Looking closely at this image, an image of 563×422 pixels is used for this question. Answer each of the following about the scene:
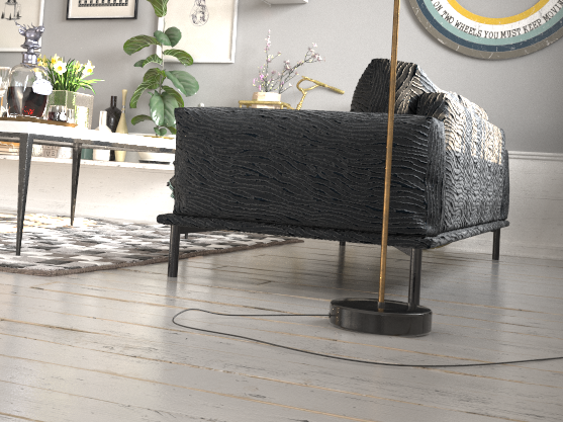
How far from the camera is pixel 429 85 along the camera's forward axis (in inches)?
121

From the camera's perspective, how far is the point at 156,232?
481 cm

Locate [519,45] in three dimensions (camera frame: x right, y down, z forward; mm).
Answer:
(1366, -959, 5224)

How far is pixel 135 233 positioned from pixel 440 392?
3210mm

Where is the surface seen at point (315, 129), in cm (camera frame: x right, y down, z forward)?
(11, -26, 284)

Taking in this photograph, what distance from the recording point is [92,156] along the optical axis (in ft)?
19.9

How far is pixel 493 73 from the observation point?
5314 mm

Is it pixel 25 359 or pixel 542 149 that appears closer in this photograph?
pixel 25 359

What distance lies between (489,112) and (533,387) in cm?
371

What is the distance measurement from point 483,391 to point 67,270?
5.30 ft

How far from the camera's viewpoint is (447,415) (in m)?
1.52

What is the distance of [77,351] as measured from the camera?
177 centimetres

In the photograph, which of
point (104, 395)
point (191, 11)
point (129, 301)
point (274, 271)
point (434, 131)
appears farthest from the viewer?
point (191, 11)

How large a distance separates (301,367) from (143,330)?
1.48 feet

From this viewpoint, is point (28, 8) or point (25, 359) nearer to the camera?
point (25, 359)

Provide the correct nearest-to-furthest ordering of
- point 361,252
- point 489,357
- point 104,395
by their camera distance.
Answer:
point 104,395 < point 489,357 < point 361,252

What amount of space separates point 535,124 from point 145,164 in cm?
240

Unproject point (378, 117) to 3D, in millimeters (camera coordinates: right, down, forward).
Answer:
(303, -293, 2826)

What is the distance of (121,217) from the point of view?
6.14 meters

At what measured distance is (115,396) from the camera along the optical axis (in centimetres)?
146

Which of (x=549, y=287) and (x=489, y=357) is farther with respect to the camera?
(x=549, y=287)

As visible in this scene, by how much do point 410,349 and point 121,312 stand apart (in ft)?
2.37

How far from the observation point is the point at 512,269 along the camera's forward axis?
434 centimetres
